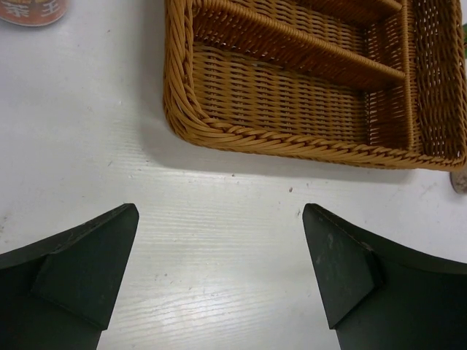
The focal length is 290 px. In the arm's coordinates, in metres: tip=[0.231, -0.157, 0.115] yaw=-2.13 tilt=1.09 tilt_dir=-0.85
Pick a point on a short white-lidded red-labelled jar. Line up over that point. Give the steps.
Short white-lidded red-labelled jar: at (23, 12)
Spot straight below the gripper: (163, 213)
Error right in the picture ≈ -0.107 m
Error up in the picture ≈ 0.135 m
Picture right, in the arm's axes = (cos(yaw), sin(yaw)) = (cos(-2.13), sin(-2.13)) = (-0.531, -0.848)
Picture up, in the arm's axes = (-sin(yaw), cos(yaw)) = (0.848, -0.531)
Move = error right × picture right + error up × picture up = -0.107 × (-0.531, -0.848) + 0.135 × (0.848, -0.531) = (0.171, 0.019) m
Target = tip + move = (0.231, -0.157) + (0.171, 0.019) = (0.402, -0.138) m
Distance to move = √(0.171² + 0.019²) = 0.172 m
Lined up to begin with (within 0.02 m)? 0.172 ≥ 0.02, so no
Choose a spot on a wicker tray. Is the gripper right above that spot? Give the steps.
Wicker tray: at (355, 83)
Spot straight below the gripper: (163, 213)
Error right in the picture ≈ 0.218 m
Error up in the picture ≈ 0.153 m
Picture right, in the arm's axes = (cos(yaw), sin(yaw)) = (cos(-2.13), sin(-2.13)) = (-0.531, -0.848)
Picture up, in the arm's axes = (-sin(yaw), cos(yaw)) = (0.848, -0.531)
Move = error right × picture right + error up × picture up = 0.218 × (-0.531, -0.848) + 0.153 × (0.848, -0.531) = (0.014, -0.266) m
Target = tip + move = (0.231, -0.157) + (0.014, -0.266) = (0.245, -0.423) m
Distance to move = √(0.014² + (-0.266)²) = 0.266 m
Lined up (within 0.02 m)? 0.266 ≥ 0.02, so no
